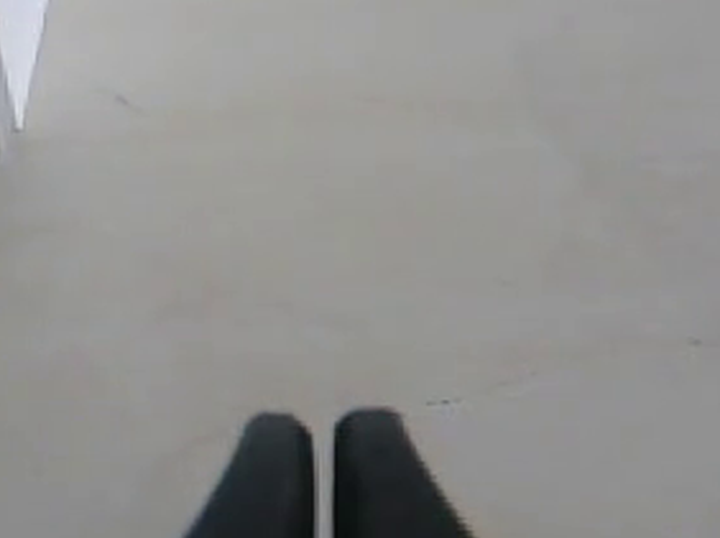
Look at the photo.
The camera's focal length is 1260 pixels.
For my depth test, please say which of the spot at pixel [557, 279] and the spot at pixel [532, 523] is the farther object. spot at pixel [557, 279]
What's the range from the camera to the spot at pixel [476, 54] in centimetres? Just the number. 50.8
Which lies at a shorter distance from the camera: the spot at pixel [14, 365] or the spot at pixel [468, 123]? spot at pixel [14, 365]
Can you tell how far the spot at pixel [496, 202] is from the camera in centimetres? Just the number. 43.2
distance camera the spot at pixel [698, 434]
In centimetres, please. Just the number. 35.0
